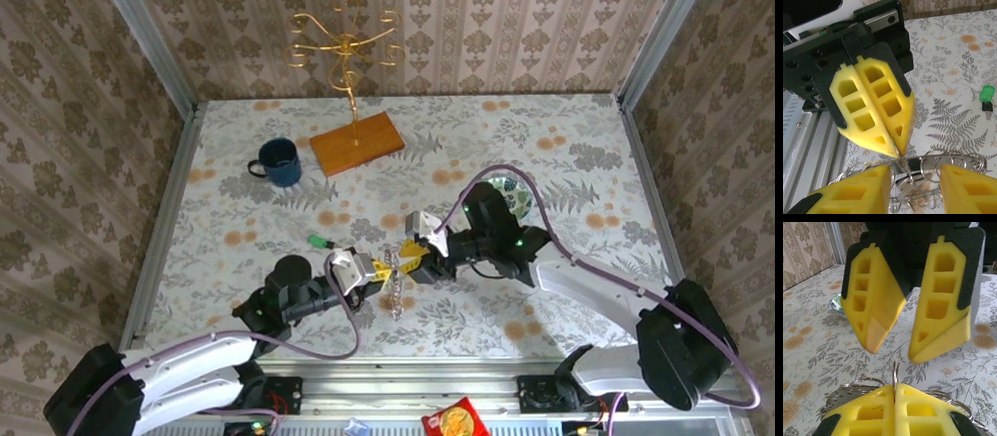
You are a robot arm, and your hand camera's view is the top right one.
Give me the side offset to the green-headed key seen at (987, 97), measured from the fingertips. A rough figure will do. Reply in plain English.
Something like 14cm right.
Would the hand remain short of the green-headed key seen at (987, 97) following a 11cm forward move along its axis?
Yes.
